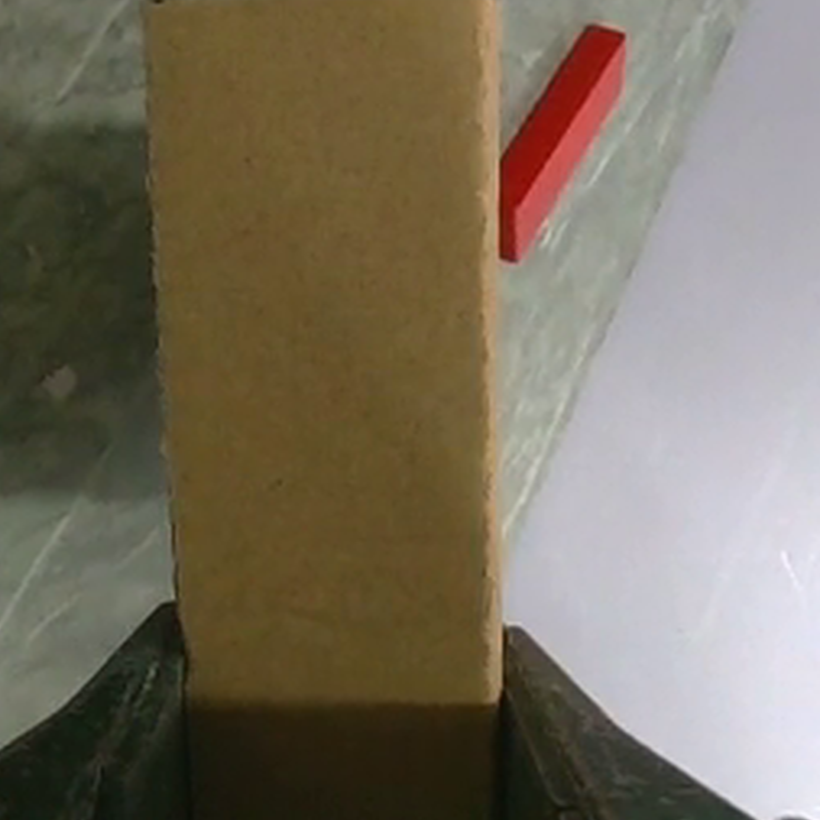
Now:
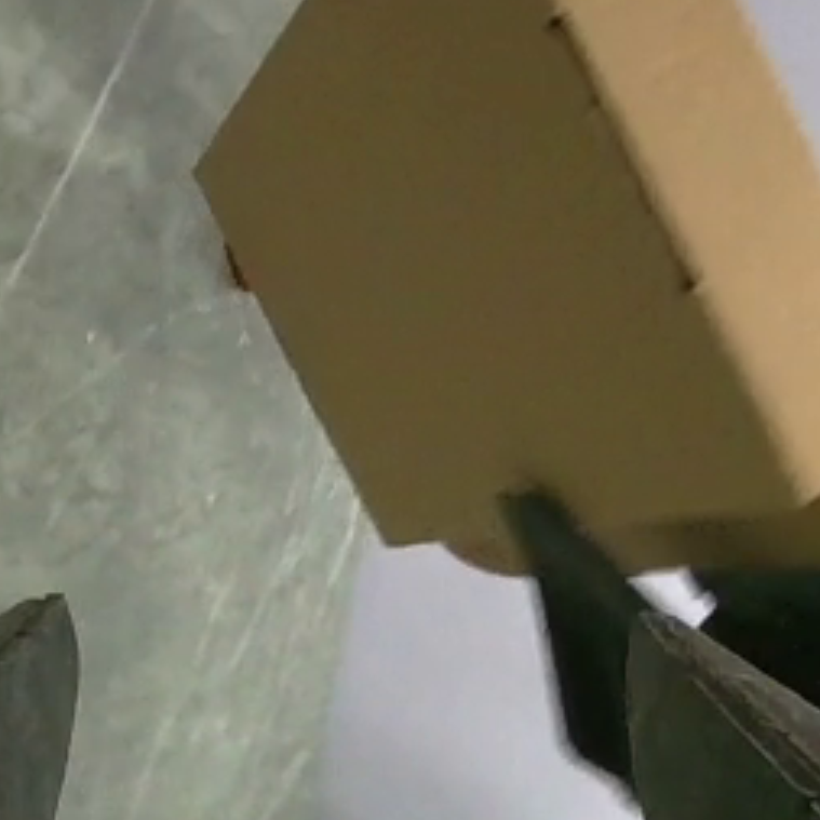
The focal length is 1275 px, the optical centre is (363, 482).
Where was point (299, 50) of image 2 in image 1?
moved
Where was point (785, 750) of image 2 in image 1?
on the gripper
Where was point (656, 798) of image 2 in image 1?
on the gripper
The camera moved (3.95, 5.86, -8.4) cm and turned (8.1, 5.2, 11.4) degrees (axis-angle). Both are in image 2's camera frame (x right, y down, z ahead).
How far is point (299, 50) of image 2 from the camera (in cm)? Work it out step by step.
In image 1: it moved, so can't triangulate
Estimated depth ≈ 27.7 cm
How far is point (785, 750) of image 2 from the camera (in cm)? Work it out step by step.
In image 1: it moves with the camera, so can't triangulate
Estimated depth ≈ 10.3 cm
